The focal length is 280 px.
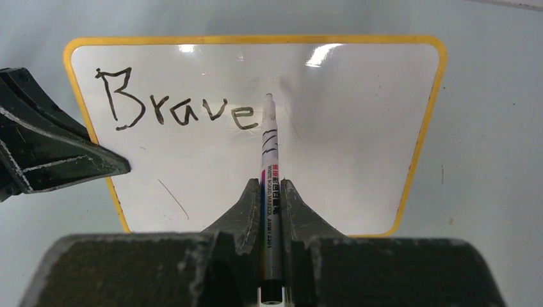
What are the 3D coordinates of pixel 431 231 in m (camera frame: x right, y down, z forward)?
(0.187, 0.091, 0.324)

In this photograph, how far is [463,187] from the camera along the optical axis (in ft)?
1.119

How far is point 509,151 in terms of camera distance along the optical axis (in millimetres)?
356

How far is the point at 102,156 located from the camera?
9.50 inches

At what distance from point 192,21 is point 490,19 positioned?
47.3 centimetres

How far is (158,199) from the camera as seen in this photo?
0.897ft

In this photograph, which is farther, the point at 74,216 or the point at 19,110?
the point at 74,216

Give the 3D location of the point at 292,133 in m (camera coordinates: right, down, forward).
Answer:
(0.016, -0.018, 0.237)

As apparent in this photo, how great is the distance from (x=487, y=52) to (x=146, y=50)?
0.469 meters

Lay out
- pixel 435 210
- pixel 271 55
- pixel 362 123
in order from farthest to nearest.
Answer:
pixel 435 210, pixel 362 123, pixel 271 55

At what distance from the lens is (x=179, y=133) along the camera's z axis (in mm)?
237

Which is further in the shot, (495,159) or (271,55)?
(495,159)

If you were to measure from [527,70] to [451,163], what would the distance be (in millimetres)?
198

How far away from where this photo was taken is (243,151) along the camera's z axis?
24.6cm

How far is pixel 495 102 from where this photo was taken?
380mm

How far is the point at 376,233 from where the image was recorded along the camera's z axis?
29.3cm

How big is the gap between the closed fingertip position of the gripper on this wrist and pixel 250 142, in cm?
9.8

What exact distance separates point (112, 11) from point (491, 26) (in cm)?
60.8

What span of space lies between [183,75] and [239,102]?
0.048 metres

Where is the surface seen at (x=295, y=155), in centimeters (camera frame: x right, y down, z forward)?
(1.9, 0.0, 24.7)

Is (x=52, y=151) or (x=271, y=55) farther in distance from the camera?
(x=52, y=151)

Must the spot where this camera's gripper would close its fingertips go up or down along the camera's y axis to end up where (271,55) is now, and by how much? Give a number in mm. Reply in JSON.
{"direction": "up", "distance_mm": 91}

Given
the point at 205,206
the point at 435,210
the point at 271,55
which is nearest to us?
the point at 271,55

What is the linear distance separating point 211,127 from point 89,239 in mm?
203

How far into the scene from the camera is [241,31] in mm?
431

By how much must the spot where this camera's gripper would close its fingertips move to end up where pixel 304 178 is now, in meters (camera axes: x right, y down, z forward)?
(0.029, 0.005, 0.110)

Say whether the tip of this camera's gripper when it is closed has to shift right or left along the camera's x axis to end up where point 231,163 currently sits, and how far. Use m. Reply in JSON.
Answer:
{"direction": "left", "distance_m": 0.038}
